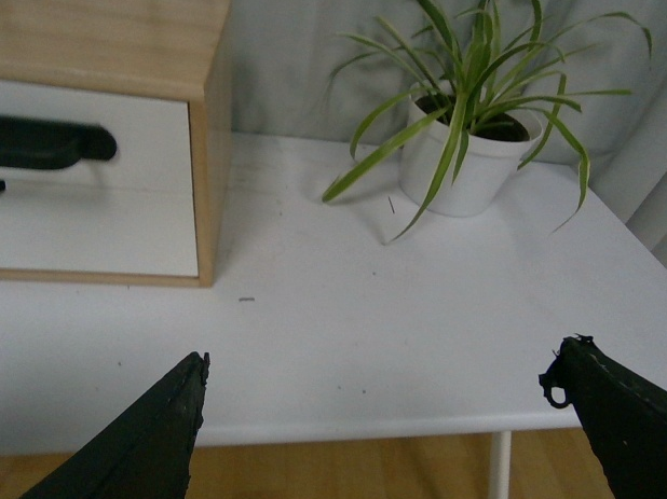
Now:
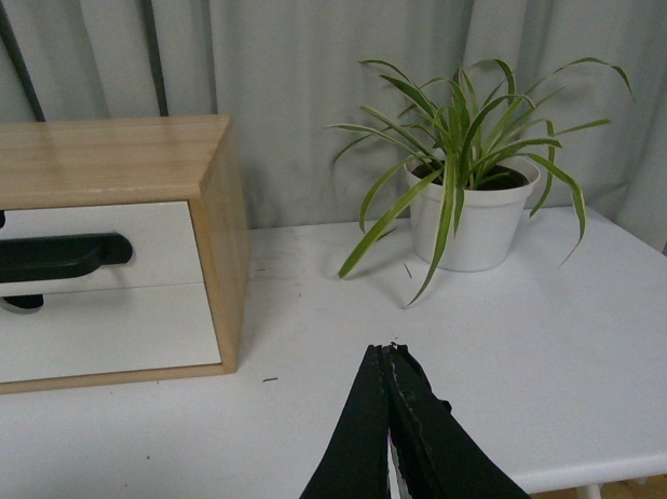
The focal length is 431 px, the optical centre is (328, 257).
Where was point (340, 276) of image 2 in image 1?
[323, 200]
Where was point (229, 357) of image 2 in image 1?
[207, 271]
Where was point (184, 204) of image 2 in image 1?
[183, 106]
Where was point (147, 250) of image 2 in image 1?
[133, 151]
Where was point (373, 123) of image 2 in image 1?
[385, 39]
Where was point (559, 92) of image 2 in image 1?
[581, 43]
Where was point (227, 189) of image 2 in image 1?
[222, 89]
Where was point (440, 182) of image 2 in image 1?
[445, 122]
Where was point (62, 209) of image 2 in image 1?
[35, 87]
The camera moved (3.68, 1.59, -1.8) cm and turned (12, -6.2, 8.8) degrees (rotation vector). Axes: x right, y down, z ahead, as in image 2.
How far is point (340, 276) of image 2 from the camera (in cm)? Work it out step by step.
In image 1: (323, 200)
Lens distortion: small
Without the rotation = (323, 200) rotated by (-12, 6.2, -8.8) degrees = (368, 288)
Parallax in x = 368 - 340 = 28 px
Pixels from centre = 368 - 328 = 40 px
Depth = (focal length * move right - pixels from centre * move ahead) / parallax = (431 * 3.68 - 40 * (-1.8)) / 28 = (1586.08 - (-72)) / 28 = 1658.08 / 28 = 59.2 cm
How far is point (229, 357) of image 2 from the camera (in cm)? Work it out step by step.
In image 1: (207, 271)
Lens distortion: small
Without the rotation = (207, 271) rotated by (-12, 6.2, -8.8) degrees = (263, 377)
Parallax in x = 263 - 229 = 34 px
Pixels from centre = 263 - 328 = -65 px
Depth = (focal length * move right - pixels from centre * move ahead) / parallax = (431 * 3.68 - (-65) * (-1.8)) / 34 = (1586.08 - 117) / 34 = 1469.08 / 34 = 43.2 cm
